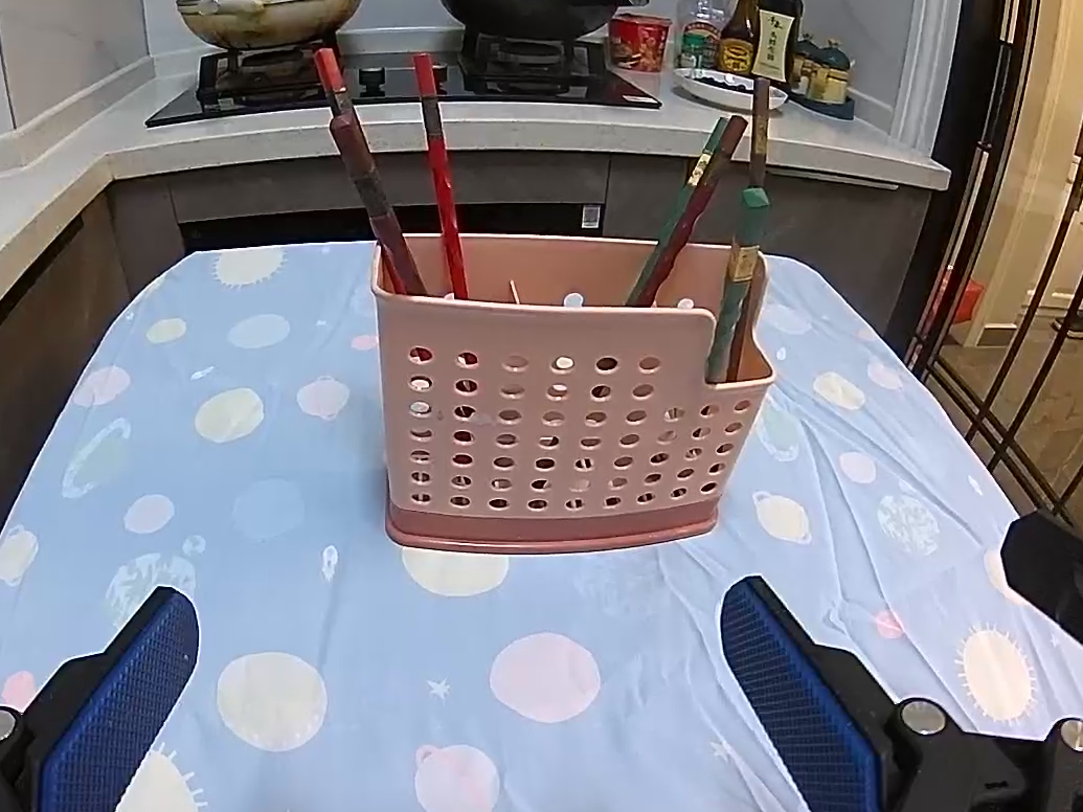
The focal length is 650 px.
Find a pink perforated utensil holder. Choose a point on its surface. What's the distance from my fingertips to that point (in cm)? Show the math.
Where the fingertips would meet: at (452, 564), depth ≈ 13.1 cm
Pink perforated utensil holder: at (542, 423), depth ≈ 27.7 cm
Ahead = object depth − fingertip depth = 27.7 − 13.1 = 14.6 cm
Right of the fingertips ≈ 3.9 cm
Down from the fingertips ≈ -2.3 cm
Total distance = √(ahead² + right² + down²) = √(14.6² + 3.9² + (-2.3)²) = 15.3 cm
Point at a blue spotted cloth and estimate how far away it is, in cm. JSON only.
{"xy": [483, 806], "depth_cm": 22.2}
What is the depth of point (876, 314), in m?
1.020
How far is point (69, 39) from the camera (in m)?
0.785
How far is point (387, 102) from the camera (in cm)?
82.5
